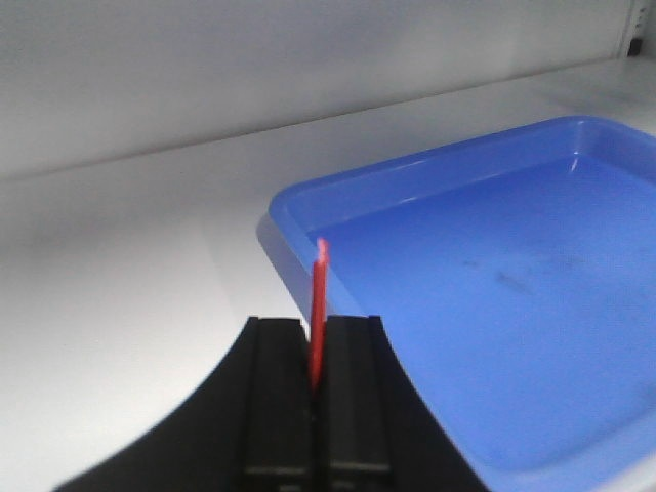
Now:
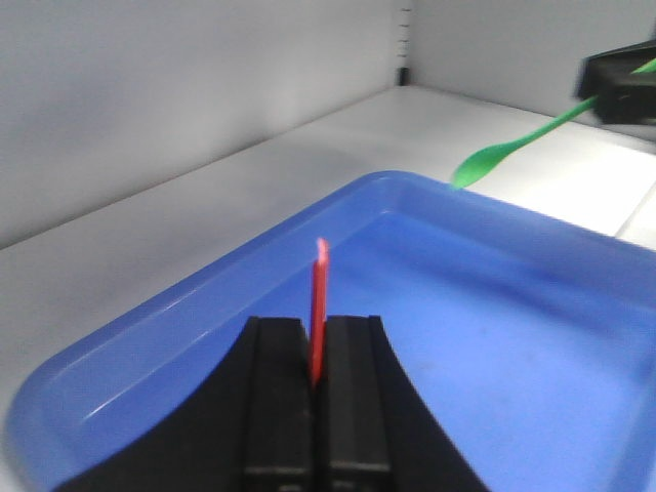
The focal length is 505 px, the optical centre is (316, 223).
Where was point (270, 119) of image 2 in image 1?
[486, 66]
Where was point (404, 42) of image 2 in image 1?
[643, 12]
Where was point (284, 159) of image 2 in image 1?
[490, 103]
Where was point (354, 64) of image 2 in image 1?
[585, 26]
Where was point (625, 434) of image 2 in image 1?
out of view
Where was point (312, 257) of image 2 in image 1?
[495, 173]
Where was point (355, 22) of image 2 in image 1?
out of view
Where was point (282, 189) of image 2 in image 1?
[482, 124]
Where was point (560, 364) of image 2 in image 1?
out of view
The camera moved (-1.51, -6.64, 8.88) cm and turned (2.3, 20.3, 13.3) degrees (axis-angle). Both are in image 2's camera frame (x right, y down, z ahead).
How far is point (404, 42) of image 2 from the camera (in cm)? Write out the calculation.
In image 1: (643, 12)
Lens distortion: small
Without the rotation = (643, 12) rotated by (-2.3, -20.3, -13.3) degrees = (383, 20)
Disparity in y = 20 − 42 = -22 px
Pixels from centre = 20 − 223 = -203 px
Depth = (focal length × move down − pixels from centre × move ahead) ÷ disparity = (505 × (-6.64) − (-203) × 8.88) ÷ (-22) = (-3353.2 − (-1802.64)) ÷ (-22) = -1550.56 ÷ (-22) = 70.5 cm
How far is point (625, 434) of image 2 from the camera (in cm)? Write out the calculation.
In image 1: out of view, so can't triangulate
Depth by eye ≈ 25.1 cm
